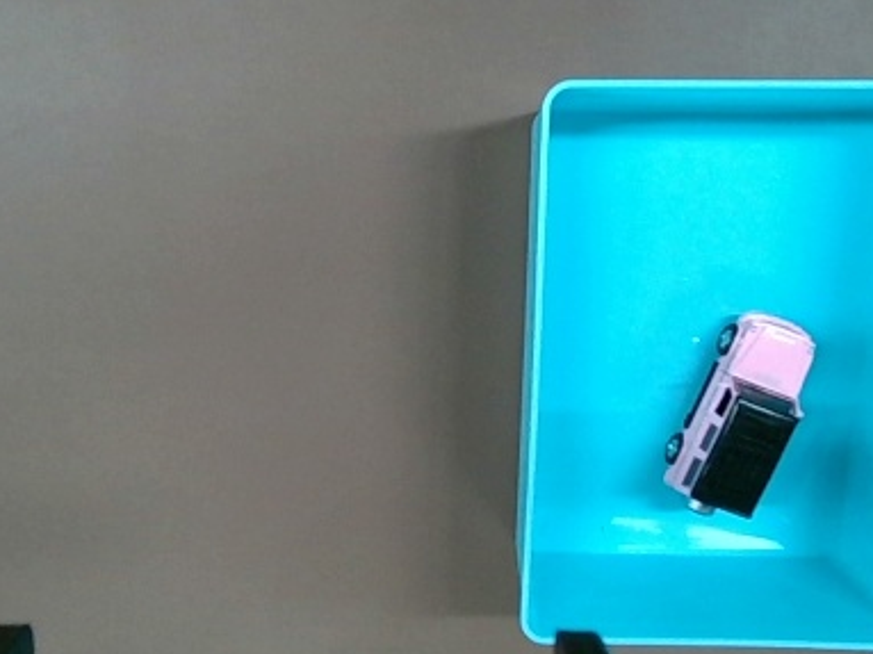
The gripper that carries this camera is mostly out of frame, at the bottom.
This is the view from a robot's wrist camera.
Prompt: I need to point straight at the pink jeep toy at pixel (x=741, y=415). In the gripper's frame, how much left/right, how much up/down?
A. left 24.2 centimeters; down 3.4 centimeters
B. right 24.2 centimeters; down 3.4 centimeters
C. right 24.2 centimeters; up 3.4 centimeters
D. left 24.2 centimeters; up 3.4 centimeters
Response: B.

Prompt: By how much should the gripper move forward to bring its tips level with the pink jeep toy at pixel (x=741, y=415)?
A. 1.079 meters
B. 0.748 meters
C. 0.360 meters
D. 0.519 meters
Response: C.

